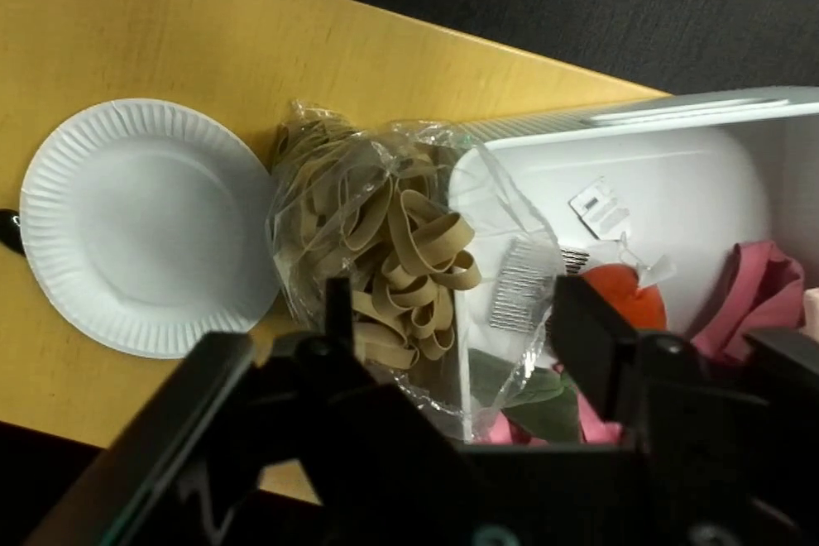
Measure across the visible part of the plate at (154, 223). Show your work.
True size ≈ 22.4 cm
Edge pixels: (139, 99), (156, 358)
Size in pixels = √((156 − 139)² + (358 − 99)²) = 260 px
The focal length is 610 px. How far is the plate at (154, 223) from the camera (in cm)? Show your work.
Depth = focal length × true size ÷ size in pixels = 610 × 22.4 ÷ 260 = 52.6 cm
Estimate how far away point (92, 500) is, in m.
0.082
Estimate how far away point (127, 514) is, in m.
0.079
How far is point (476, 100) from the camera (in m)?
0.481
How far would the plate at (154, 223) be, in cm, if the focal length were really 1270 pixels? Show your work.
Depth = focal length × true size ÷ size in pixels = 1270 × 22.4 ÷ 260 = 109.4 cm
